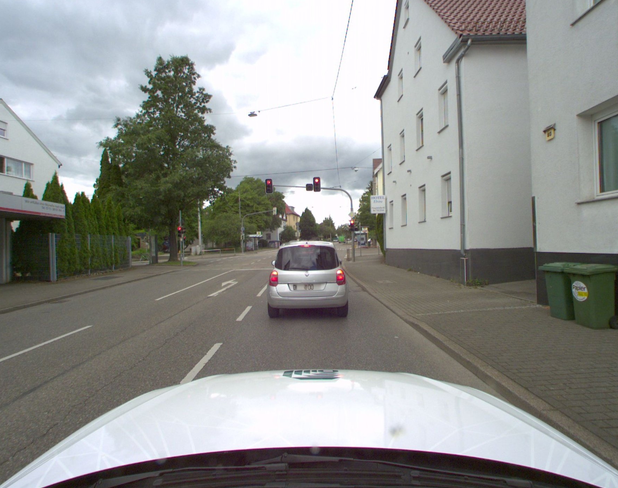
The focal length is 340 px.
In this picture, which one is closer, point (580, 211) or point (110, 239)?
point (580, 211)

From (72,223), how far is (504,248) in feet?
59.9

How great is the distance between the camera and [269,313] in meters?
6.79

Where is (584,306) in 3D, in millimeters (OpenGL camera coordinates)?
(4131, -922, -5129)

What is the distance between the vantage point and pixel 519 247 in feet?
32.5

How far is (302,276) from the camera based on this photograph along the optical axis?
21.6 ft

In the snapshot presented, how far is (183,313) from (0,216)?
1199 cm

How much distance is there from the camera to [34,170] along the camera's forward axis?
28684 mm

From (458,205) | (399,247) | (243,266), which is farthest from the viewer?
(243,266)

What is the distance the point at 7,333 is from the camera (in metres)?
6.43

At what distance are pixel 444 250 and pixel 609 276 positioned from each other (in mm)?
6509

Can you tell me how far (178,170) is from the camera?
24331 mm

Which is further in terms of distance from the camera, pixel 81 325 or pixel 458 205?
pixel 458 205

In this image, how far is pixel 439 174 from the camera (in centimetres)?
1180

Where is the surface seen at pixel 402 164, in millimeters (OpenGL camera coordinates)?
(4396, 3679, -15918)

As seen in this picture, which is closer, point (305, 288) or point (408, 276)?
point (305, 288)

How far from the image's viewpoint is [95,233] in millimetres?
18104

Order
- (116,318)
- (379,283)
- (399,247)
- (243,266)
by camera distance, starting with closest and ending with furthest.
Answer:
(116,318) → (379,283) → (399,247) → (243,266)

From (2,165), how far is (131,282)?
912 inches

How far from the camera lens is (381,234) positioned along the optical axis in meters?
19.9

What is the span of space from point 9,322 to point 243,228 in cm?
4216

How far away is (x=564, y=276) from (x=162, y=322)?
725 centimetres

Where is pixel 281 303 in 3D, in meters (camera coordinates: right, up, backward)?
(-0.55, -1.14, -6.59)
